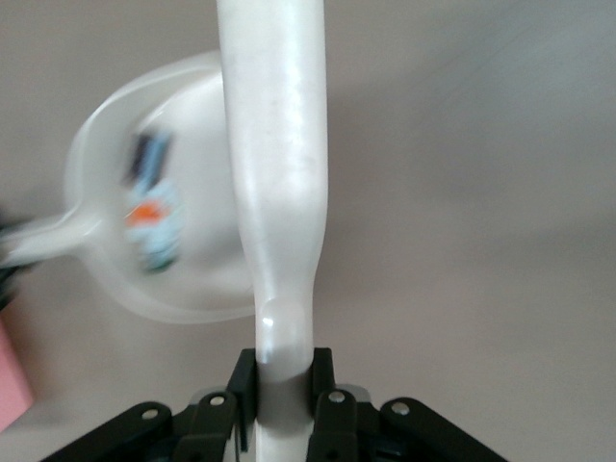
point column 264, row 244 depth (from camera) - 14 cm.
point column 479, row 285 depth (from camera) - 35 cm.
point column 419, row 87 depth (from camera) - 32 cm.
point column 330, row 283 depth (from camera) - 38 cm.
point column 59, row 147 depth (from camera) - 41 cm.
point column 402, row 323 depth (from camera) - 37 cm.
